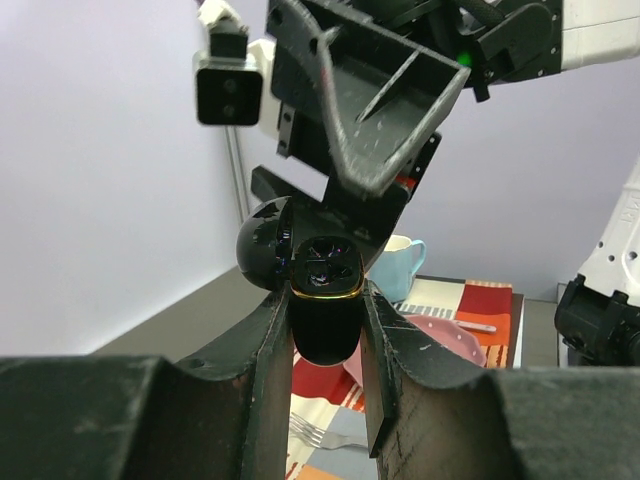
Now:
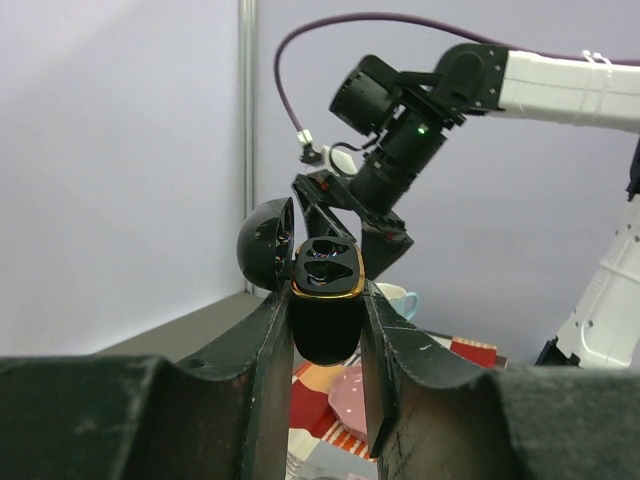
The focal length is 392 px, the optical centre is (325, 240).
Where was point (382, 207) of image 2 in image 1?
moved
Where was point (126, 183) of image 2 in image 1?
[101, 168]
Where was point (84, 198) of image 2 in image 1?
[59, 191]
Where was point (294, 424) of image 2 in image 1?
[310, 394]
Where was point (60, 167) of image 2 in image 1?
[24, 162]
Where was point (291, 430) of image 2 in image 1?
[307, 400]
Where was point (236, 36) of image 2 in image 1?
out of view
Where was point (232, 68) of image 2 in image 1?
[194, 24]
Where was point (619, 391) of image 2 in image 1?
on the gripper
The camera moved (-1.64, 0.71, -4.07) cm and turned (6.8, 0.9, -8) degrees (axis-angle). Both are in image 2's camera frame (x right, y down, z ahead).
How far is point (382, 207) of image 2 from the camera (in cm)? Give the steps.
Match in image 1: it moved, so can't triangulate
Estimated depth ≈ 42.5 cm
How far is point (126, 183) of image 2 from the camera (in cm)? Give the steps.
Match in image 1: (101, 168)
Lens distortion: small
With the camera's turn undone = (101, 168) rotated by (-6.8, -0.9, 8) degrees = (106, 184)
Shift in x = 106 − 126 = -20 px
Pixels from centre = 106 − 325 = -219 px
Depth = (focal length × move right − pixels from centre × move ahead) ÷ shift = (392 × (-1.64) − (-219) × (-4.07)) ÷ (-20) = (-642.88 − 891.33) ÷ (-20) = -1534.21 ÷ (-20) = 76.7 cm
